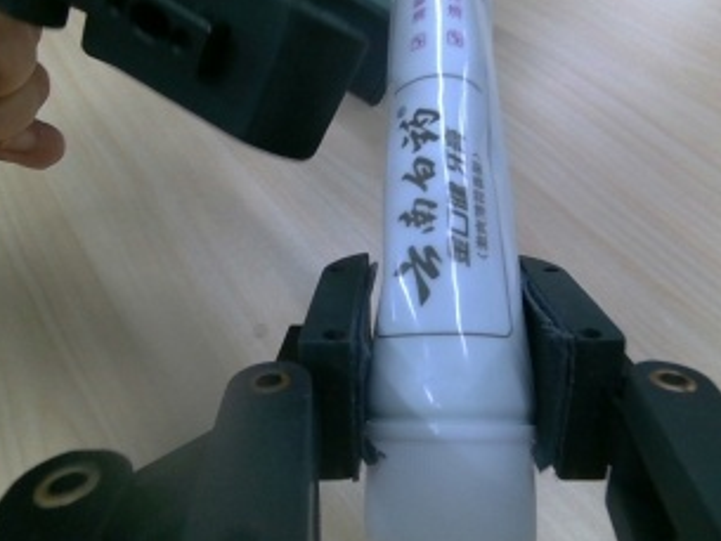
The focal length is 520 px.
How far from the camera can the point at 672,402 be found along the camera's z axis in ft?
0.20

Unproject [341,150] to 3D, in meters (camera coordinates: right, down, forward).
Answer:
(-0.009, -0.061, 0.260)

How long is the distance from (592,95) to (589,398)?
244mm

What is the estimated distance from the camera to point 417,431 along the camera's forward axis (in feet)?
0.25

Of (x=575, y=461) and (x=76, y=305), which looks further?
(x=76, y=305)

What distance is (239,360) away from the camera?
0.20 m

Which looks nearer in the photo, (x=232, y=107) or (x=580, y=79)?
(x=232, y=107)

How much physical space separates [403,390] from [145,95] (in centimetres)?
28.1

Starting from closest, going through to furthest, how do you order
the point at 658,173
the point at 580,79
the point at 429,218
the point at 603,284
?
the point at 429,218, the point at 603,284, the point at 658,173, the point at 580,79

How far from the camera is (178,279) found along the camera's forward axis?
22.6 cm

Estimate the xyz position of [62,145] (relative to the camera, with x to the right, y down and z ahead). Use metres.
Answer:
(-0.096, -0.041, 0.172)

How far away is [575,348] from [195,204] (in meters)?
0.21

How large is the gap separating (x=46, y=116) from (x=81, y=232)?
0.10 metres

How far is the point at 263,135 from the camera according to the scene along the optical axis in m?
0.08

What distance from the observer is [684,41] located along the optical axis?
28.9cm

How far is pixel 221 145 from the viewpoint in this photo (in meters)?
0.27

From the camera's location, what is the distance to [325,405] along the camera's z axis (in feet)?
0.25

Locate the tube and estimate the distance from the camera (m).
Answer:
[450, 339], 0.078 m
